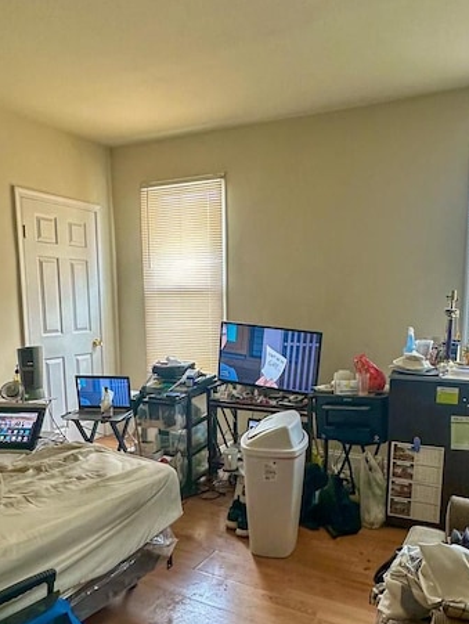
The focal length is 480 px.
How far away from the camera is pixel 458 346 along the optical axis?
3.10 m

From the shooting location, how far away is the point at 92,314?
15.0 ft

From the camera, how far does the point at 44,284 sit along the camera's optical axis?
410cm

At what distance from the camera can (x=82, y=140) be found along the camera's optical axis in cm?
449

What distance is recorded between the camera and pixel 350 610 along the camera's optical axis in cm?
198

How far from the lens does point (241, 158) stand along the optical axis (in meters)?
4.09

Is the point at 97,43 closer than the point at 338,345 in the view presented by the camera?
Yes

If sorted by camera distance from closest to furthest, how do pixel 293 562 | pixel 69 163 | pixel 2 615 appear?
1. pixel 2 615
2. pixel 293 562
3. pixel 69 163

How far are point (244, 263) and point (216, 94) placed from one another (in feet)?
4.06

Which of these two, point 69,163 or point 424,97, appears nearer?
point 424,97

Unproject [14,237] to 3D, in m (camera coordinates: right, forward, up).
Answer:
(-1.66, 3.87, 0.53)

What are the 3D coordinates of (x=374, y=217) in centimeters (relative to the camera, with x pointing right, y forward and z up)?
(102, 356, 65)

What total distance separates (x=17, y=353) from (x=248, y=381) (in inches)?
67.8

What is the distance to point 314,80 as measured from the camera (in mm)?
3258

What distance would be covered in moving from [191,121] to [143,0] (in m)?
1.61

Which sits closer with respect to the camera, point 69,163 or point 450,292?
point 450,292

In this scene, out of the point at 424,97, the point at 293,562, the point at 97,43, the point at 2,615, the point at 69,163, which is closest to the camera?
the point at 2,615

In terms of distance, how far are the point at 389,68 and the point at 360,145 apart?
2.03 feet

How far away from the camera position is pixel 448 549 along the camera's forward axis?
4.19 ft

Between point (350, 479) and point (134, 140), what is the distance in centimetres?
342

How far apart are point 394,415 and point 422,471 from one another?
357mm

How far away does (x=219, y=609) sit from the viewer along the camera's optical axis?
2.01 metres

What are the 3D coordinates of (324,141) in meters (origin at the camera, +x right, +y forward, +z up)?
(0.68, 3.75, 1.23)
